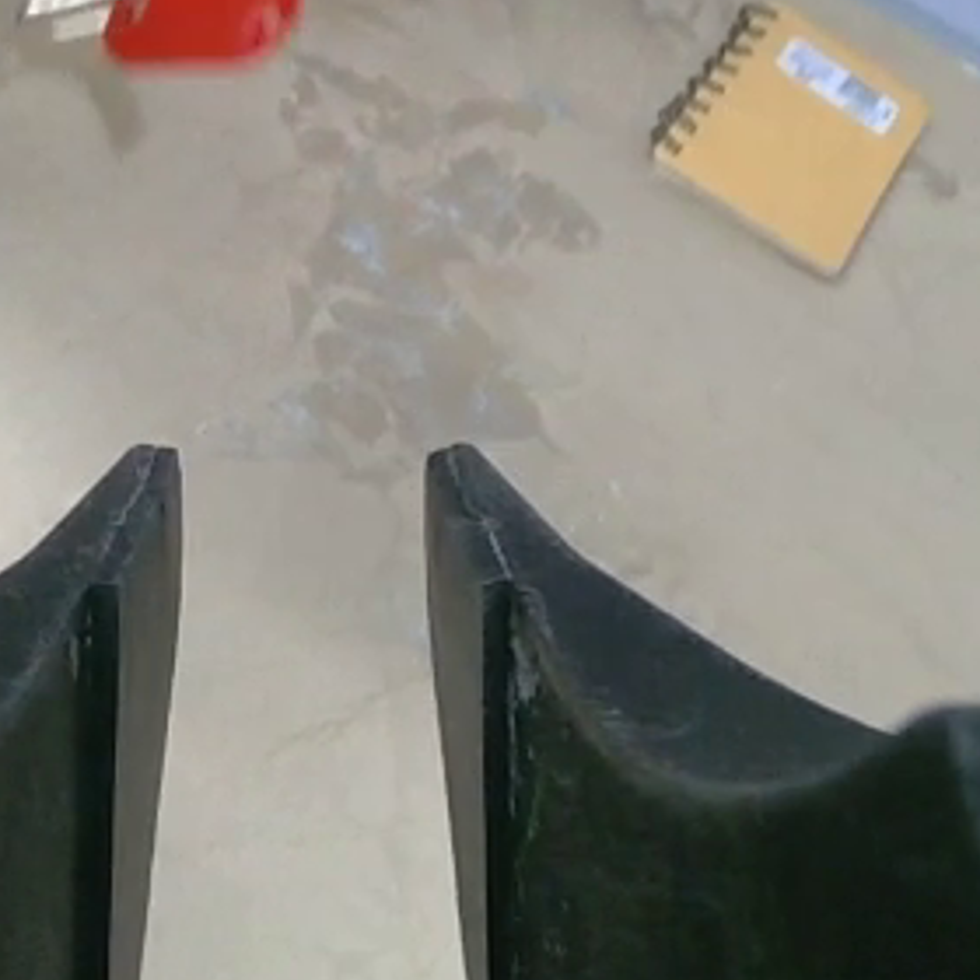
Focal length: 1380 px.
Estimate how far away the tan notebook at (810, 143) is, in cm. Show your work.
Real span ≈ 8.4 cm
Endpoints: (702, 69), (884, 194)
Span in the image = √((884 - 702)² + (194 - 69)²) = 221 px
Depth = focal length · real span / span in the image = 1380 · 8.4 / 221 = 52.5 cm
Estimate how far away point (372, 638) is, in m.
0.42
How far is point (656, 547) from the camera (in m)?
0.45
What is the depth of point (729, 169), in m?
0.52
